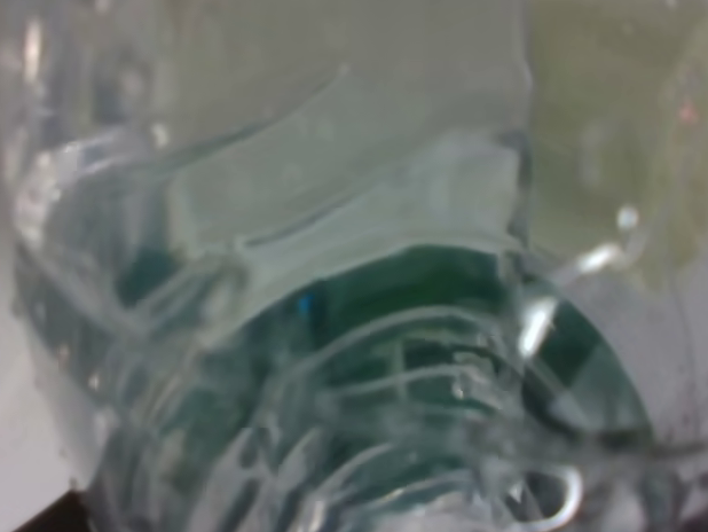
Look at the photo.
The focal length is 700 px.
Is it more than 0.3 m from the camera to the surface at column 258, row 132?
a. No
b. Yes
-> a.
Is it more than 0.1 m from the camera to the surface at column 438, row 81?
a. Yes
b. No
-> a.
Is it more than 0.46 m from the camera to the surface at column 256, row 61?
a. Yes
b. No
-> b.
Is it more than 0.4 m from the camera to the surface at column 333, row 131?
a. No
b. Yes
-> a.
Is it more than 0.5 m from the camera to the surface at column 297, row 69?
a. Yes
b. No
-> b.
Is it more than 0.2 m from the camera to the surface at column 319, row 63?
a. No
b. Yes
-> b.
